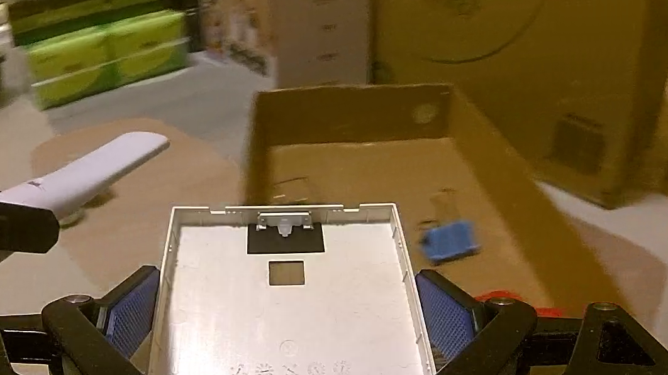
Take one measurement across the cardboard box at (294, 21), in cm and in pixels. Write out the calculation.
Physical span ≈ 17.7 cm
Endpoints: (223, 20), (368, 24)
Span in the image = √((368 − 223)² + (24 − 20)²) = 145 px
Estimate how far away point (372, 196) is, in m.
0.420
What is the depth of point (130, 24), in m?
0.687
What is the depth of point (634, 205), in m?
0.372
